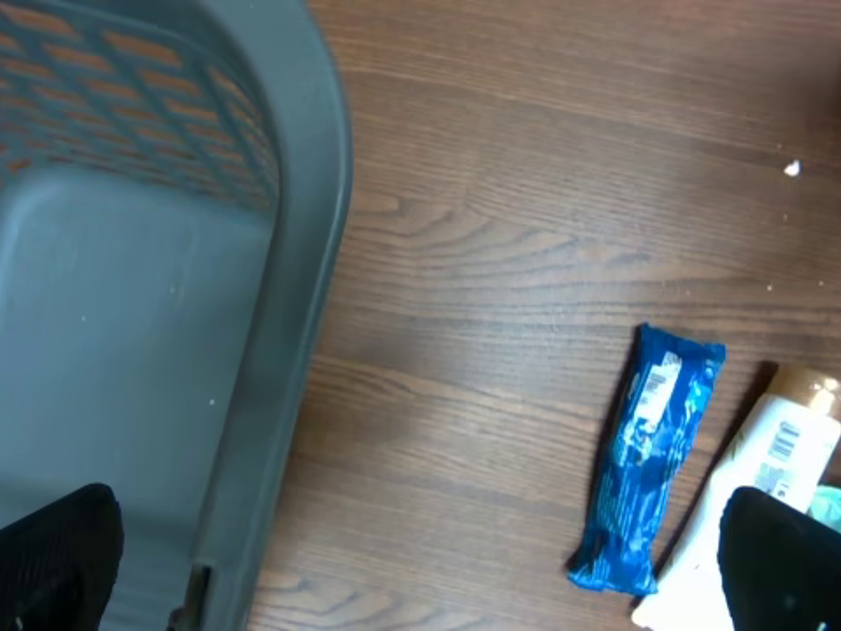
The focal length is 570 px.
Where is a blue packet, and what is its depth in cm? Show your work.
Location: (677, 370)
Opposite edges: (609, 589), (683, 341)
Apparent size = √((683 - 609)² + (589 - 341)²) = 259 px
Physical size ≈ 17.8 cm
Depth = focal length · physical size / apparent size = 570 · 17.8 / 259 = 39.2 cm
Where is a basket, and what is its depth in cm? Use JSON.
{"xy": [97, 134], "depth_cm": 31.3}
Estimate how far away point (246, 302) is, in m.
0.412
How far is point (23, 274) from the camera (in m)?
0.411
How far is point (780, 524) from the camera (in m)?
0.077
